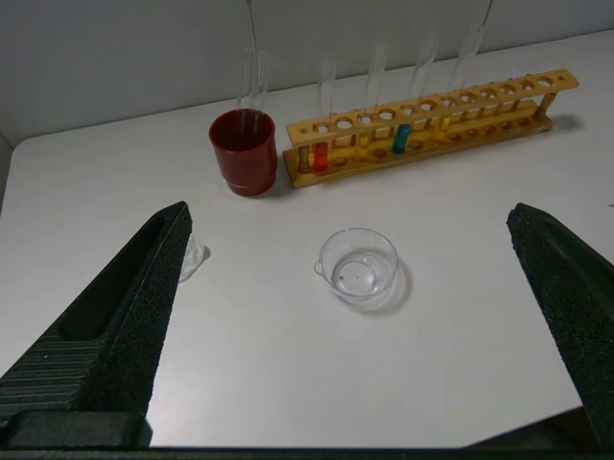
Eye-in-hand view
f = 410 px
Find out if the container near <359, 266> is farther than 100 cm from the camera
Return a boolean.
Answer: False
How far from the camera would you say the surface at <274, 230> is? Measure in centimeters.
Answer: 52.2 cm.
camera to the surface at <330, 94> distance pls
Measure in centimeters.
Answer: 66.3 cm.
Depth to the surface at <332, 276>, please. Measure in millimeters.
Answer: 482 mm.
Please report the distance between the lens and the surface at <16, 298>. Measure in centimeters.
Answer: 48.5 cm.
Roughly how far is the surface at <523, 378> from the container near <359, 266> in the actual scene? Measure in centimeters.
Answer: 20.6 cm.
